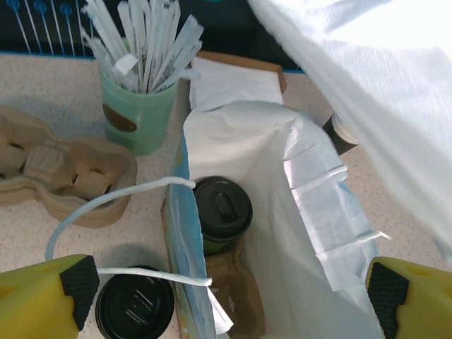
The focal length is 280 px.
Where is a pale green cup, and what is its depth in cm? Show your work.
Location: (138, 117)
Opposite edges: (102, 108), (168, 120)
Apparent span = √((168 - 102)² + (120 - 108)²) = 67 px
Physical span ≈ 9.6 cm
Distance = focal length × physical span / apparent span = 280 × 9.6 / 67 = 40.1 cm
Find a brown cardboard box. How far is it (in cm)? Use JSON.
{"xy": [236, 78], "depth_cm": 57.5}
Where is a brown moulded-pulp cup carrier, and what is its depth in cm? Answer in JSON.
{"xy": [236, 287], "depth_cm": 40.0}
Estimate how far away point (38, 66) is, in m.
0.495
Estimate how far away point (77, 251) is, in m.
0.382
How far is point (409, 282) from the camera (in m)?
0.072
